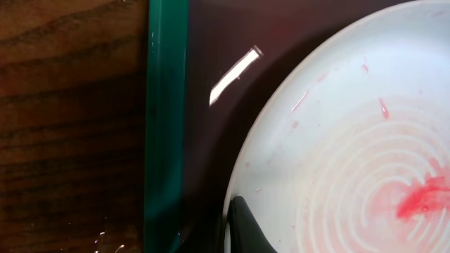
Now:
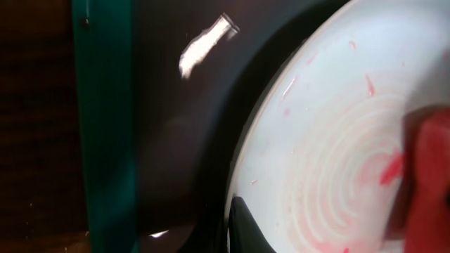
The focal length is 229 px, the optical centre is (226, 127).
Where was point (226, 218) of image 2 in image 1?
on the gripper
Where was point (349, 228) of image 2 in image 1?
out of view
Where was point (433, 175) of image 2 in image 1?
out of view
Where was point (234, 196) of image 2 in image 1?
on the gripper
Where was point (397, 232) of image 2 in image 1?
out of view
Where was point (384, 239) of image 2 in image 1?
out of view
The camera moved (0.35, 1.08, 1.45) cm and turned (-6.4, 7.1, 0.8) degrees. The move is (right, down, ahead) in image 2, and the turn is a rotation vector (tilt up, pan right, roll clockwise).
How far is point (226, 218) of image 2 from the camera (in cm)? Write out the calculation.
Match in image 1: it moves with the camera, so can't triangulate
Depth by eye ~ 8.7 cm
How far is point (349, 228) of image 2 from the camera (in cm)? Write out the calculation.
Match in image 1: out of view, so can't triangulate
Depth by eye ~ 11.5 cm
